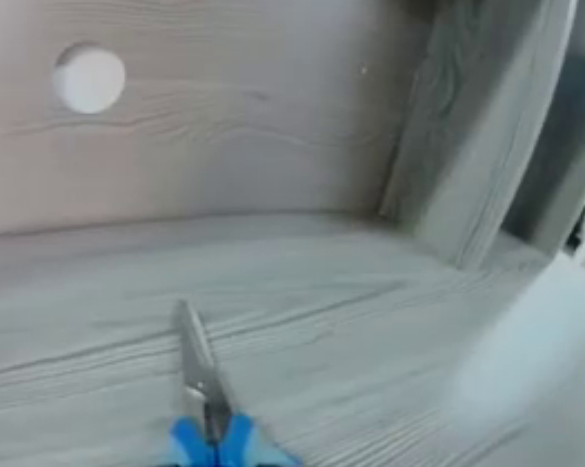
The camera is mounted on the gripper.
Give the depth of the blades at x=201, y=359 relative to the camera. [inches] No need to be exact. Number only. 5
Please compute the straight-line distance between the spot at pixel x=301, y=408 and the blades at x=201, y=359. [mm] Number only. 50
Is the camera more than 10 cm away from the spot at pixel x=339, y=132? yes
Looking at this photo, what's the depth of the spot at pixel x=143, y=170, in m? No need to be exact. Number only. 0.24
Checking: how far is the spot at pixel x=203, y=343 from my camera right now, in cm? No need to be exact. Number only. 15
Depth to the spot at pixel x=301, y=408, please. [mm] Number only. 130
